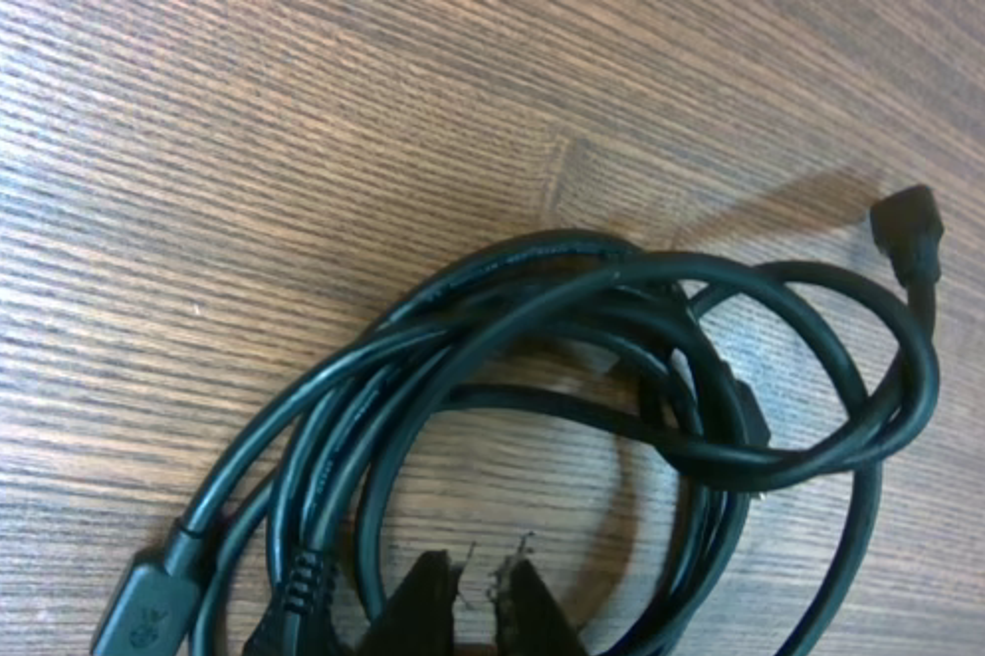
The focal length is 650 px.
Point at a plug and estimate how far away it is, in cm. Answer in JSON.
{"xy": [153, 607], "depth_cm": 12.2}
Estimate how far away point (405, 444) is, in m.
0.12
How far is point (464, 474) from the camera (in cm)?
15.4
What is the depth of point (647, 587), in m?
0.18
